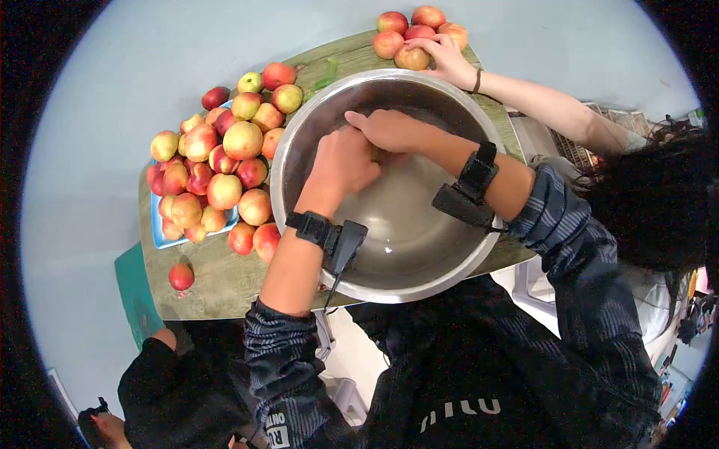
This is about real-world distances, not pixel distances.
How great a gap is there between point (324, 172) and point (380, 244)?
0.497ft

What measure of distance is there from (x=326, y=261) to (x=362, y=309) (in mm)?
278

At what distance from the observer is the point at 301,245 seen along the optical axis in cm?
27.1

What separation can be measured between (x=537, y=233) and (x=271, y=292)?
325 mm

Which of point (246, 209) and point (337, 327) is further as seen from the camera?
point (337, 327)

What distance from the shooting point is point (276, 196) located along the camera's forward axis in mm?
321

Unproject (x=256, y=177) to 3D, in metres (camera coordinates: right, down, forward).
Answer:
(-0.225, -0.117, 0.396)

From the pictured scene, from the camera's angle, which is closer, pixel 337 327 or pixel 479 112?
pixel 479 112

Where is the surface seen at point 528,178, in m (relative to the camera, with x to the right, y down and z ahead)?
(0.176, -0.066, 0.209)

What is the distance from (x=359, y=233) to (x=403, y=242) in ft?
0.335

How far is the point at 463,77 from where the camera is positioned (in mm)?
312

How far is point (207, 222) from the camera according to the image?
38.1cm

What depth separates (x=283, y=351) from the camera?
0.754ft

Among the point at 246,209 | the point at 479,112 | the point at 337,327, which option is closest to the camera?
the point at 479,112

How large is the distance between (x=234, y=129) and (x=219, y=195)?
4.69 inches

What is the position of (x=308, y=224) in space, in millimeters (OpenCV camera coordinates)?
(-78, -16, 274)

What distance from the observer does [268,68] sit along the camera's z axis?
356mm

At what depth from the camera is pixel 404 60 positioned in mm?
330

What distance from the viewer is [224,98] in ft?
1.344

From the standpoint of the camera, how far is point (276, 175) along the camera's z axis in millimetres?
320

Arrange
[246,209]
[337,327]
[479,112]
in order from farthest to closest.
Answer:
1. [337,327]
2. [246,209]
3. [479,112]

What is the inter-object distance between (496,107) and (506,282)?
1031mm
